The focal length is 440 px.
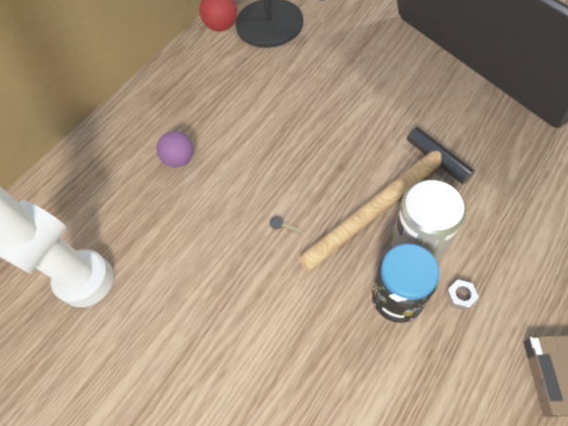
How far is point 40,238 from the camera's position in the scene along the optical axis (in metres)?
0.484

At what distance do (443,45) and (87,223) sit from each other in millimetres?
669

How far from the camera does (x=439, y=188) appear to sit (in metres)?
0.531

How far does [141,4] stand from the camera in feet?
2.495

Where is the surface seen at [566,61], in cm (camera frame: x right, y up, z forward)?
(36.1, 19.3, 55.9)

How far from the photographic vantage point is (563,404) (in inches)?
19.15

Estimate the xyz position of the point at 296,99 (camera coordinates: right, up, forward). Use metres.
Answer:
(0.021, 0.197, 0.763)

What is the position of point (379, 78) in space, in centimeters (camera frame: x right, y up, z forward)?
(16.6, 23.4, 77.0)

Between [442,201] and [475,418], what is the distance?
0.252 m

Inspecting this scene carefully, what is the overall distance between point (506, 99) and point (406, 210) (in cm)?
35.4

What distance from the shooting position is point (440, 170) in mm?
671

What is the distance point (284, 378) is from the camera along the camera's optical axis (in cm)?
54.9

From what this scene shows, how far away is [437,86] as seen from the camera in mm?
751

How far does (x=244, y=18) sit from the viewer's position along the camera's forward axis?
853 mm

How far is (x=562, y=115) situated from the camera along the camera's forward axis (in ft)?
2.129

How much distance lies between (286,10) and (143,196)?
0.459 metres

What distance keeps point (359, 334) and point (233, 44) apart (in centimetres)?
58.1

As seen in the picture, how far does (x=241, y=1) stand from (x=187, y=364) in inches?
27.86
